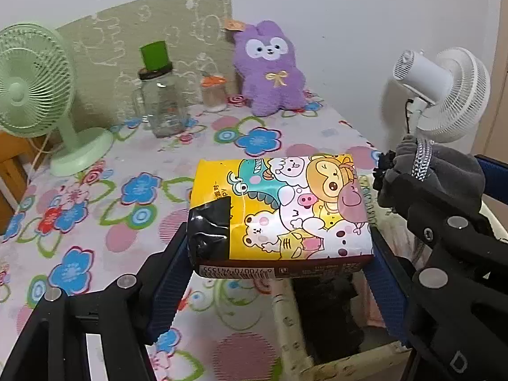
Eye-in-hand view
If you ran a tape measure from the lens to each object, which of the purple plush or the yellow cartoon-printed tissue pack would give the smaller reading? The yellow cartoon-printed tissue pack
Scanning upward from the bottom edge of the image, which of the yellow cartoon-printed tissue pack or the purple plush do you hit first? The yellow cartoon-printed tissue pack
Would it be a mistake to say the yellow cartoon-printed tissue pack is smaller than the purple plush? No
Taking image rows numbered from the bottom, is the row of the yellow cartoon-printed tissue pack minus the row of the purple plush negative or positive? Negative
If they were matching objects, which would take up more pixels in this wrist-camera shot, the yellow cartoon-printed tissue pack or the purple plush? The yellow cartoon-printed tissue pack
